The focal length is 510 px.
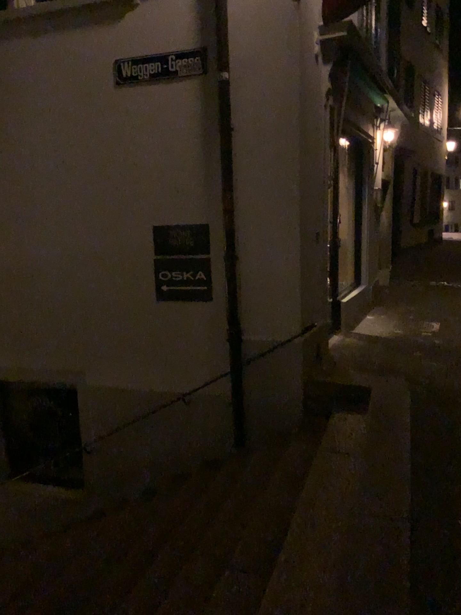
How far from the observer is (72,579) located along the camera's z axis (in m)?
3.76

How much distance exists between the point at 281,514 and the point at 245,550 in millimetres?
337

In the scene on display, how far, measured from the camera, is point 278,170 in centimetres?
423

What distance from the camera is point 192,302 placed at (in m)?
4.69

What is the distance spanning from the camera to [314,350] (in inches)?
190

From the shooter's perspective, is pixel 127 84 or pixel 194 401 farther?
pixel 194 401

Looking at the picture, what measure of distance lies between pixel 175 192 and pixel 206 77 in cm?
100

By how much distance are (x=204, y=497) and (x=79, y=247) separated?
2604 millimetres

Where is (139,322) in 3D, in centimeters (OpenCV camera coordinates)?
(-87, 20, 489)

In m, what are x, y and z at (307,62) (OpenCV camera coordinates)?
(0.66, -2.02, 4.32)

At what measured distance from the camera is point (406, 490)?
105 inches

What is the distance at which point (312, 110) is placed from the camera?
14.9 ft

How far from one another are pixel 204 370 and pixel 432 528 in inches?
108

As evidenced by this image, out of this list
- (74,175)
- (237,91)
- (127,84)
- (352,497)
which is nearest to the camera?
(352,497)

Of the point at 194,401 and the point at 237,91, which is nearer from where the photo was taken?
the point at 237,91

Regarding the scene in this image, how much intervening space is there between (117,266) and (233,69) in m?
2.04

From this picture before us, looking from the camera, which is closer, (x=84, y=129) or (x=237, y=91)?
(x=237, y=91)

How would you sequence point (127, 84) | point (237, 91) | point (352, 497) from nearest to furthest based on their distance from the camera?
point (352, 497) → point (237, 91) → point (127, 84)

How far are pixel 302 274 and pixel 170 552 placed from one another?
8.29ft

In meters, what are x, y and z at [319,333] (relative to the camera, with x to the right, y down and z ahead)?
(0.86, 0.32, 4.89)

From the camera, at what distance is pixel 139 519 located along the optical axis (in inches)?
171

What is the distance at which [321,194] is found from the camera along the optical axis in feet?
15.8

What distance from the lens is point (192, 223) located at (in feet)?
14.9
